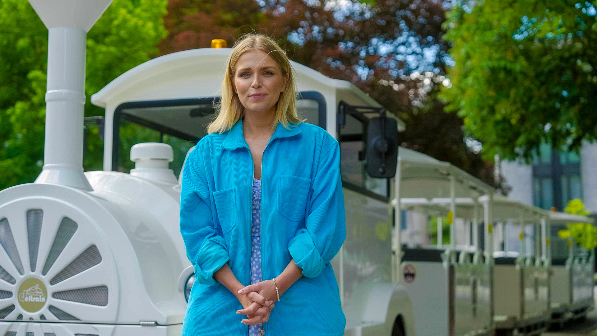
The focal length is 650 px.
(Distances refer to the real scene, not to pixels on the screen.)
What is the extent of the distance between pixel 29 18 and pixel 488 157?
424 inches

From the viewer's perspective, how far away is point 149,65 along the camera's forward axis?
4.53 meters

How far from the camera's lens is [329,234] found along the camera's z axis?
216 centimetres

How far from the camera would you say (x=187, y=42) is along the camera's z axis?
1515 centimetres

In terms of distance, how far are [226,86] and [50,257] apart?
4.67 feet

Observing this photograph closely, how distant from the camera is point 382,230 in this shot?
18.2ft

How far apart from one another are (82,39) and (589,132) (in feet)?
23.3

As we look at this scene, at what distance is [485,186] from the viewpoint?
9.45m

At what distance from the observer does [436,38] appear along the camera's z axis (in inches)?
653

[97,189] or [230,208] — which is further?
[97,189]

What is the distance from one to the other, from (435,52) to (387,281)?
1191 cm

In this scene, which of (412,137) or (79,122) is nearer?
(79,122)

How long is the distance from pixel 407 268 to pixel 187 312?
5698 mm

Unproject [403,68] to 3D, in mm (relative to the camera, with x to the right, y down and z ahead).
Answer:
(2568, -2416, 15828)

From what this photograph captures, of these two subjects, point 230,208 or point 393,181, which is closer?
point 230,208

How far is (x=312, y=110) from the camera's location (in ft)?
14.3

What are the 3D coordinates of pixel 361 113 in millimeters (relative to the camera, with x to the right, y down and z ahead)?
(416, -360, 4285)

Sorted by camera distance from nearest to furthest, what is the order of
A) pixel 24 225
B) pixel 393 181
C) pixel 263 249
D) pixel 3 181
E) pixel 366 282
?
pixel 263 249 < pixel 24 225 < pixel 366 282 < pixel 393 181 < pixel 3 181

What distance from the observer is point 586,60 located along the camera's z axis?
27.3ft

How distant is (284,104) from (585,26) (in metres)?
6.55

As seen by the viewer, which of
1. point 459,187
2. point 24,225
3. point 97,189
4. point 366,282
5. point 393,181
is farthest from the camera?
point 459,187

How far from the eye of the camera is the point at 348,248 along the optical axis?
455 cm

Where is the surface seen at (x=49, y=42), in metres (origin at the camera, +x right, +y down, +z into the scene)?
(-1.38, -0.69, 3.59)
